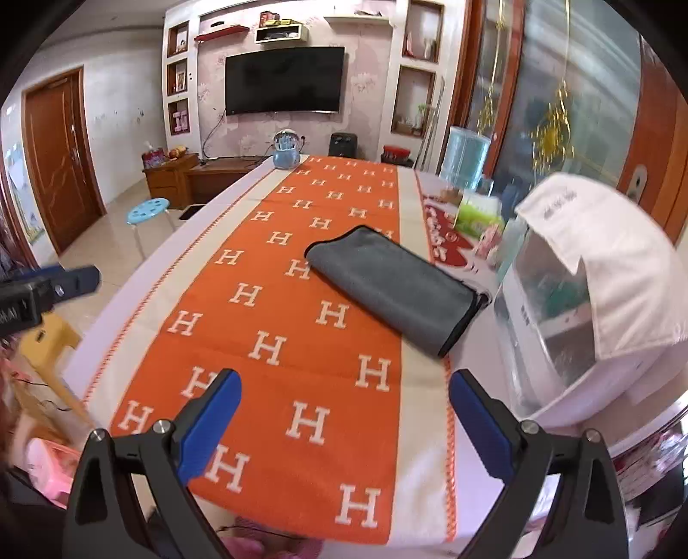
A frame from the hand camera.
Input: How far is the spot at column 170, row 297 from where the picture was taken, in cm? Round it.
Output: Close to 39 cm.
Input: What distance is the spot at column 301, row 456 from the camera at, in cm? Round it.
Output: It's 25 cm away.
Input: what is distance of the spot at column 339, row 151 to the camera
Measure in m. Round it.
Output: I'd say 1.90 m.
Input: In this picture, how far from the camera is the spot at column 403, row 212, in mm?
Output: About 686 mm.
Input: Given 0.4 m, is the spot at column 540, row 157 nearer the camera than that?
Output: Nope.
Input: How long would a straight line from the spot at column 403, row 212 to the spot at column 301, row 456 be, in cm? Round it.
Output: My estimate is 63 cm.
